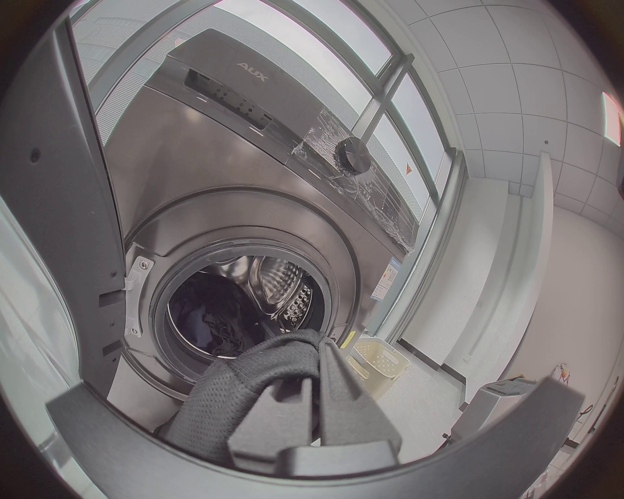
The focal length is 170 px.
Of the point at (387, 362) and the point at (221, 238), the more distant from the viewpoint is the point at (387, 362).
The point at (235, 236) and the point at (349, 312) sit about 11 in from each other.
The estimated depth of the point at (395, 324) from the camera is 71 in.
From the viewpoint of this photo, the point at (395, 177) is 58 in away.
The z-distance from the camera to the point at (349, 312) is 14 in.
Looking through the camera, the point at (159, 255) is about 7 in away.
Seen from the camera, the point at (235, 236) lies at a depth of 8 in.
Between the point at (159, 255) and the point at (387, 362), the distance is 43 in.
